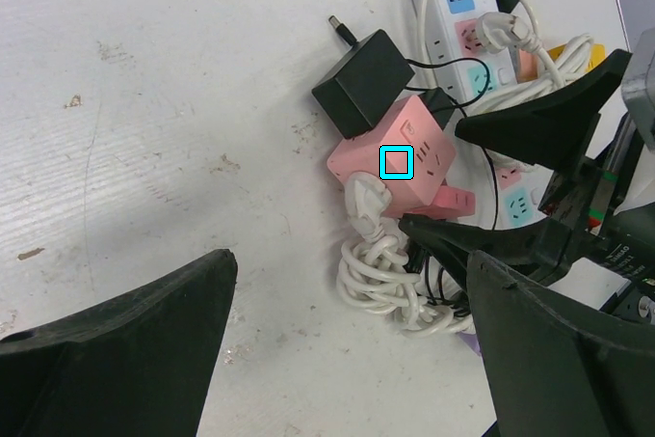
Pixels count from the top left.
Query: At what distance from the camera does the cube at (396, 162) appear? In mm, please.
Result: 274
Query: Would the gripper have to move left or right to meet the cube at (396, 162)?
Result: right
